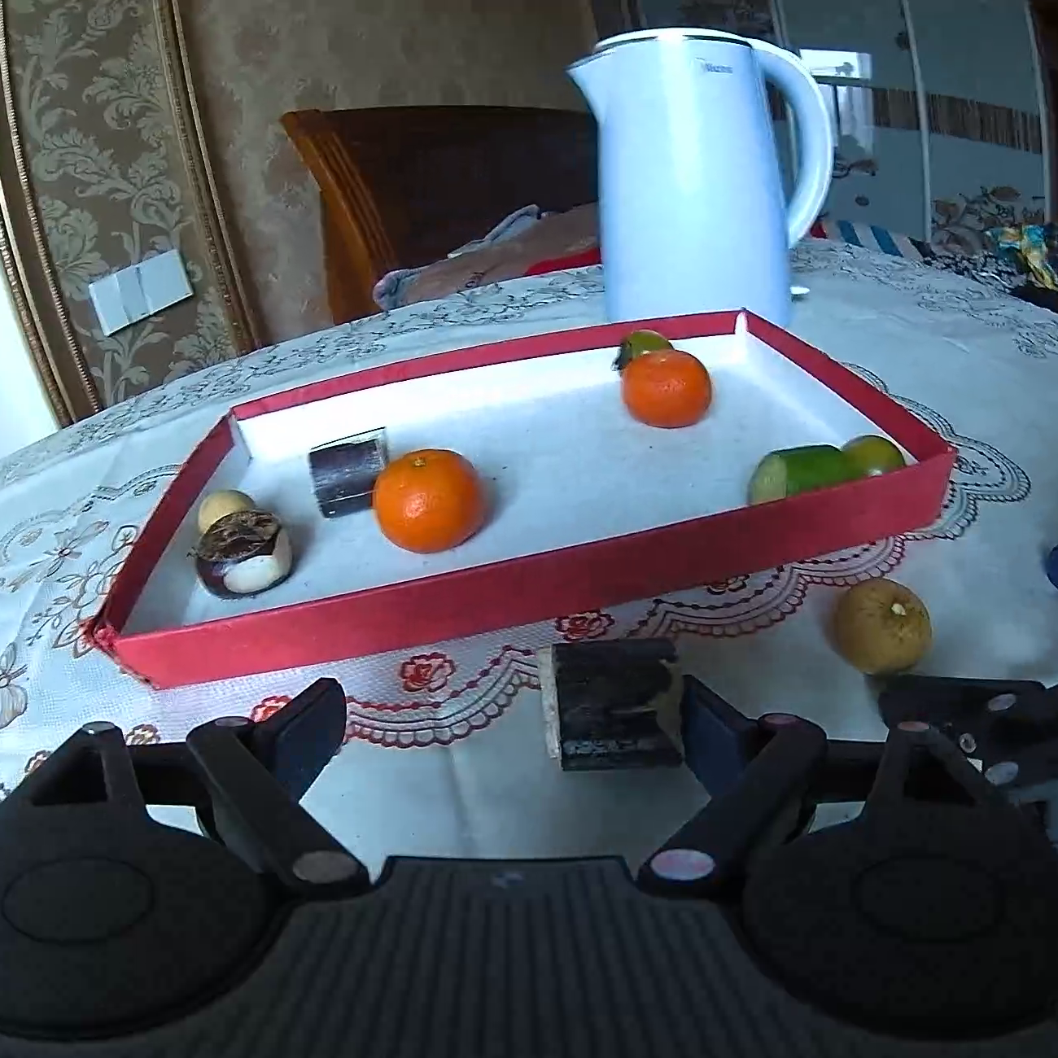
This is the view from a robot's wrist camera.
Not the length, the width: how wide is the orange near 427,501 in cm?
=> About 4.0 centimeters.
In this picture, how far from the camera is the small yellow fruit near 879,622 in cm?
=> About 14.4 centimeters.
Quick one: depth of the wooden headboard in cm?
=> About 117.6 centimeters.
